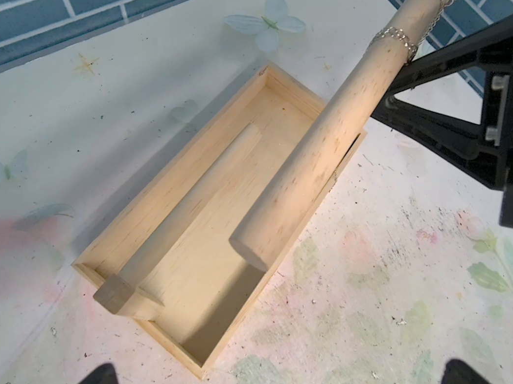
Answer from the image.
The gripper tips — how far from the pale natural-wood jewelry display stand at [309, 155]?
6.9 cm
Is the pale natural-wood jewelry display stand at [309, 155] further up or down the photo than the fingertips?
up
